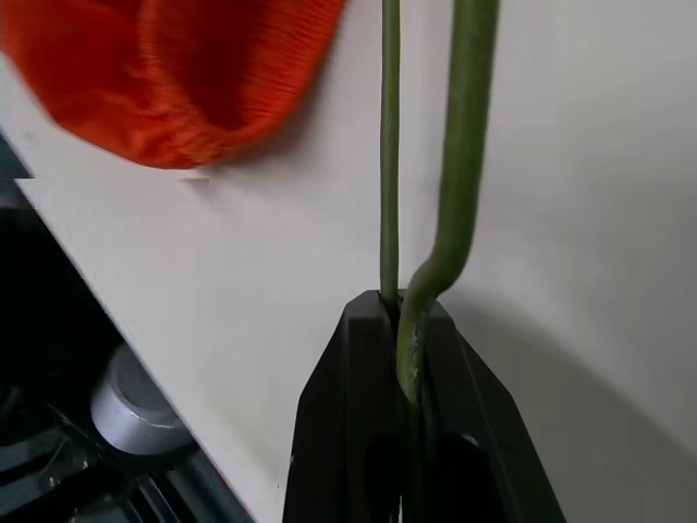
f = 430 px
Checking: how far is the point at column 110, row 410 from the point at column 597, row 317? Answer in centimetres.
31 cm.

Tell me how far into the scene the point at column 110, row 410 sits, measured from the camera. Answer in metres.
0.29 m.

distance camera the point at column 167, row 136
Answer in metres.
0.13 m.

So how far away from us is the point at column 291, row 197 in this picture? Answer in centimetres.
12 cm.

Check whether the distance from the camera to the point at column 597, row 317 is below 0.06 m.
No.

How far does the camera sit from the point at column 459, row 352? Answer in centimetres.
7 cm.

